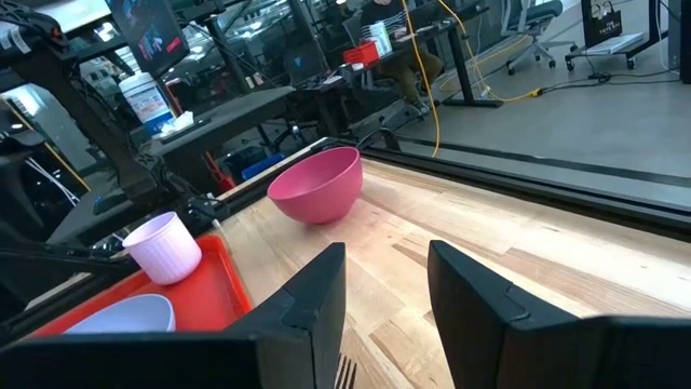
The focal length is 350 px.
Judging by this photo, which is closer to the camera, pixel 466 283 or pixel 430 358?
pixel 466 283

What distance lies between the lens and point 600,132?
2.318m

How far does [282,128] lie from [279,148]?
403 millimetres

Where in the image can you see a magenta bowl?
(315, 187)

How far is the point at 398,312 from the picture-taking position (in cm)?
32.4

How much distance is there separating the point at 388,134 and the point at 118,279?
591 mm

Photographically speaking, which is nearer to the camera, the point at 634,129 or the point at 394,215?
the point at 394,215

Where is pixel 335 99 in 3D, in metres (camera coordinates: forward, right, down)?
(3.003, -0.147, -0.819)

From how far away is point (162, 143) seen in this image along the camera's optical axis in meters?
1.039

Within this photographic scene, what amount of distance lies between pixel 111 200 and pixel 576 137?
2.642 m

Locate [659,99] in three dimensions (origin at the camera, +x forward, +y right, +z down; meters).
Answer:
(2.391, 2.114, -0.659)

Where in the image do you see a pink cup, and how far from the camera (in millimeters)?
(165,247), 528 millimeters

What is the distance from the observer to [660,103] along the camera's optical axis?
2.344 meters

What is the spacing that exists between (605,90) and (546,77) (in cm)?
83.5

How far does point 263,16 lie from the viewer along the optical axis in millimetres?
3672

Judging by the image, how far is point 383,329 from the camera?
0.314 meters

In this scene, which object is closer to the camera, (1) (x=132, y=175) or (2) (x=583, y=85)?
(1) (x=132, y=175)

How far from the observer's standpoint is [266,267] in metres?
0.492

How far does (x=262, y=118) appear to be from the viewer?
1103 mm
